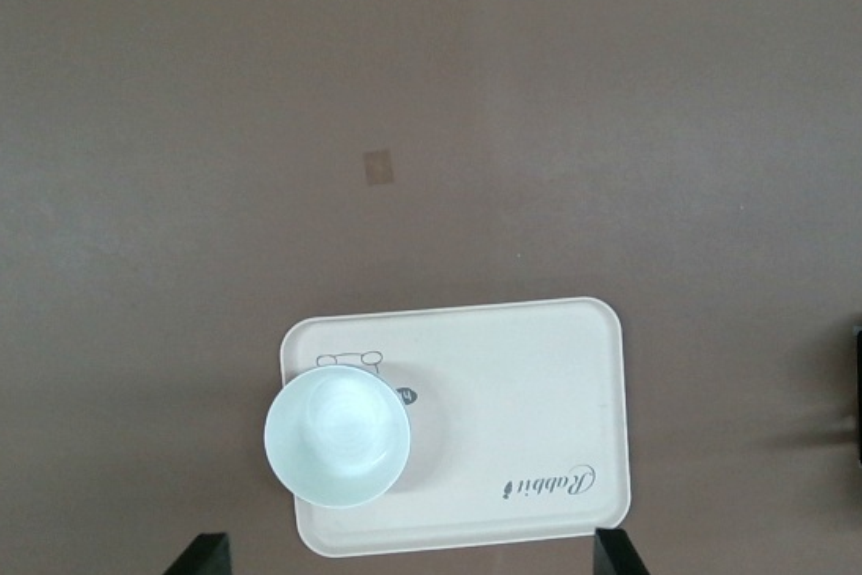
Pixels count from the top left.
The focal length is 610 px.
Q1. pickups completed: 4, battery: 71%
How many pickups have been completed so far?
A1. 4 pickups have been completed.

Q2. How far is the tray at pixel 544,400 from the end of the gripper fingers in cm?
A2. roughly 40.6 centimetres

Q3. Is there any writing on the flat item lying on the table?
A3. Yes, there is writing on it.

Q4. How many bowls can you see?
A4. There is one bowl.

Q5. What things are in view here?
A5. A bowl, a tray, gripper fingertips, a brown surface with a small square patch, and part of a dark object at the right edge.

